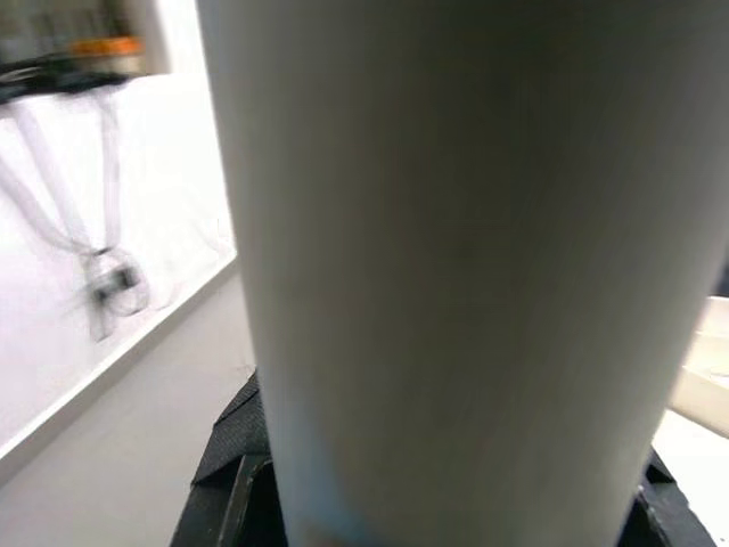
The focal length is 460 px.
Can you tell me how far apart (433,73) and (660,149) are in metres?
0.02

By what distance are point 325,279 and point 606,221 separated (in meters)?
0.03

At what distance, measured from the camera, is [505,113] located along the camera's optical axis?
40 millimetres

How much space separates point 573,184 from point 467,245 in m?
0.01

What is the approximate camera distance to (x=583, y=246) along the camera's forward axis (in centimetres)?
4.3

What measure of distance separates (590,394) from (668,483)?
40 mm

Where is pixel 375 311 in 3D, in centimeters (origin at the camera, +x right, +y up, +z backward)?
(0.1, -0.4, -4.7)

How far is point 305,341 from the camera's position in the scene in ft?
0.17

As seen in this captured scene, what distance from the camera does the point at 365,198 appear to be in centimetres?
4.3

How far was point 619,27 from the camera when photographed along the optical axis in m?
0.04

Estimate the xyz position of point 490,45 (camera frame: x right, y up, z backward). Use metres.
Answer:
(0.011, 0.019, -0.039)

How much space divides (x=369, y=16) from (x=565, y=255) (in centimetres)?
2.8

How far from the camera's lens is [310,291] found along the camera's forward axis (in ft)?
0.16

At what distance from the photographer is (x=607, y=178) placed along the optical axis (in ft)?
0.14

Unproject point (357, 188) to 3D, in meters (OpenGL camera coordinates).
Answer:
(-0.001, 0.008, -0.043)

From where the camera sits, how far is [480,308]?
0.04 metres

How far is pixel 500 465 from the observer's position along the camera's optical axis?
0.167ft
